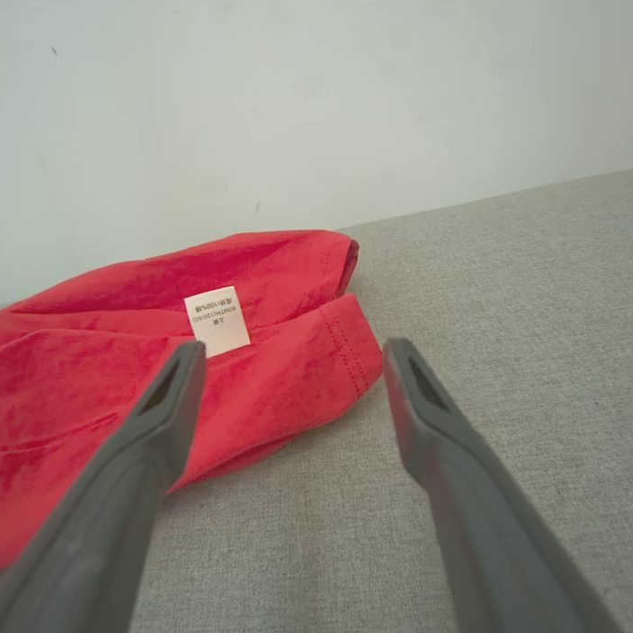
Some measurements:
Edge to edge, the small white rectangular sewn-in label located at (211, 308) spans 3 centimeters.
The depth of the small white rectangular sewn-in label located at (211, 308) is 24 centimeters.
